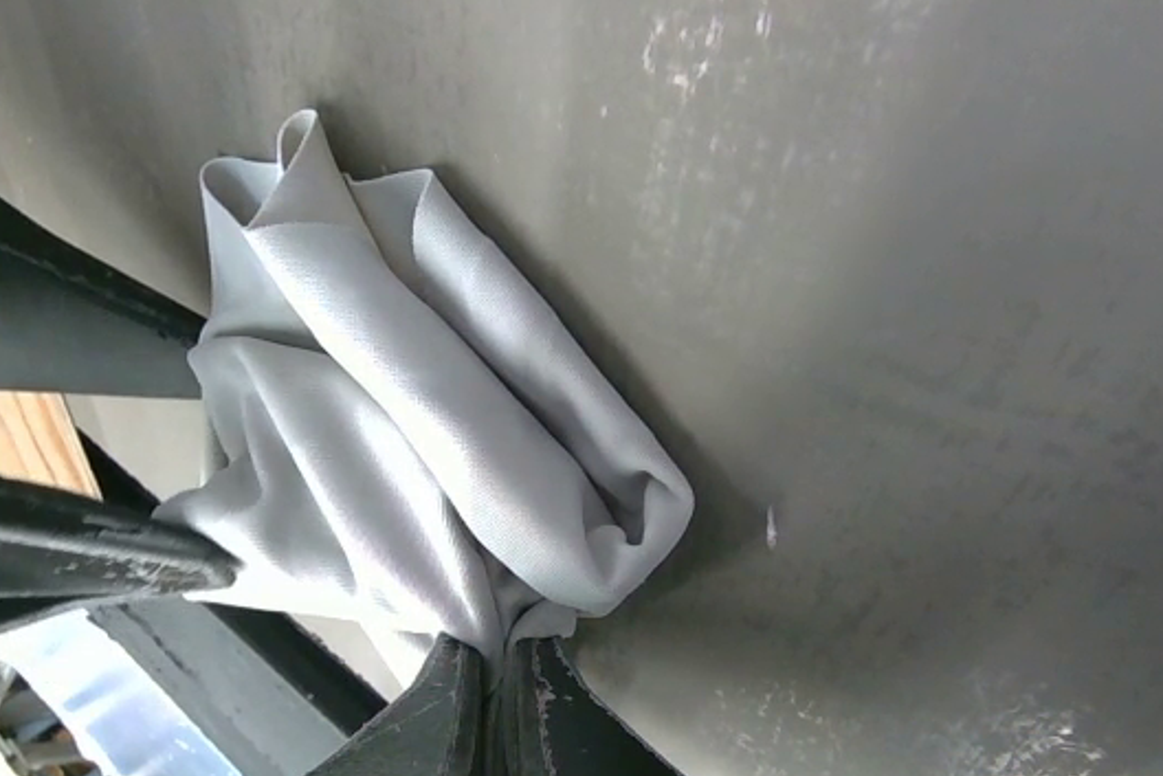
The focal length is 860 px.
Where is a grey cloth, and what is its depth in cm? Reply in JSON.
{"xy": [434, 473], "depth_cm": 11.5}
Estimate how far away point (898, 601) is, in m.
0.095
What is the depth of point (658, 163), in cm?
8.6
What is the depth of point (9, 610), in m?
0.149
